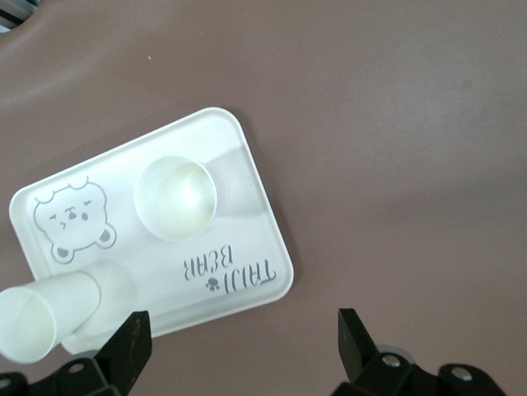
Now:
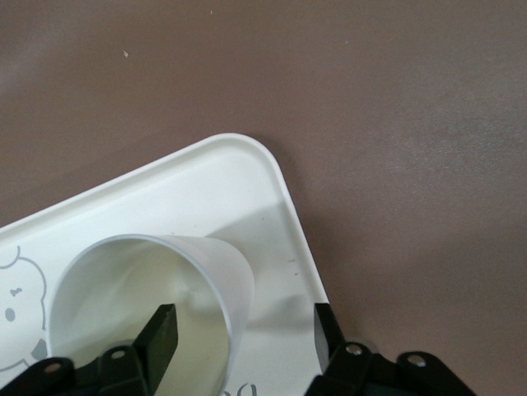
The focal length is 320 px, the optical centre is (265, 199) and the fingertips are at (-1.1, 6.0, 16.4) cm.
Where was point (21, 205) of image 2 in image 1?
[87, 151]
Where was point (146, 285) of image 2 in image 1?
[170, 190]
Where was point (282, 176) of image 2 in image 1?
[242, 132]
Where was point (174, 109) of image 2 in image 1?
[180, 92]
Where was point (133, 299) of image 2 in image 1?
[163, 201]
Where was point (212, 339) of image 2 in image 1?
[206, 219]
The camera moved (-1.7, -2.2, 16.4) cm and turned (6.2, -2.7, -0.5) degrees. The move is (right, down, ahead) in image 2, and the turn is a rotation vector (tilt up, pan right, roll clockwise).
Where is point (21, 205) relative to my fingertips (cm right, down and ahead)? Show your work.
In image 1: (87, 151)
Lens distortion: small
Corrected for the turn = (87, 151) rotated by (-6.2, 2.7, 0.5) degrees = (108, 185)
Shift in x = 108 − 21 = 87 px
Pixels from centre = 108 − 265 = -157 px
Depth = (focal length × move right − pixels from centre × move ahead) ÷ shift = (320 × (-1.7) − (-157) × 16.4) ÷ 87 = (-544 − (-2574.8)) ÷ 87 = 2030.8 ÷ 87 = 23.3 cm
Right of the camera ≈ -18.0 cm
Down from the camera ≈ 0.4 cm
From the fingertips = (right, down, depth) − fingertips = (-18.0, 0.4, 23.3) − (-1.1, 6.0, 16.4) = (-16.9, -5.6, 6.9) cm
Between the fingers? no
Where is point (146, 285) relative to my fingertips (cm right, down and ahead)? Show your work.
In image 1: (170, 190)
Lens distortion: small
Corrected for the turn = (170, 190) rotated by (-6.2, 2.7, 0.5) degrees = (186, 224)
Shift in y = 224 − 285 = -61 px
Pixels from centre = 224 − 199 = 25 px
Depth = (focal length × move down − pixels from centre × move ahead) ÷ shift = (320 × (-2.2) − 25 × 16.4) ÷ (-61) = (-704 − 410) ÷ (-61) = -1114 ÷ (-61) = 18.3 cm
Right of the camera = (x − centre x) × depth ÷ focal length = (146 − 265) × 18.3 ÷ 320 = -6.8 cm
Down from the camera = (y − centre y) × depth ÷ focal length = (285 − 199) × 18.3 ÷ 320 = 4.9 cm
From the fingertips = (right, down, depth) − fingertips = (-6.8, 4.9, 18.3) − (-1.1, 6.0, 16.4) = (-5.7, -1.1, 1.9) cm
Between the fingers? no
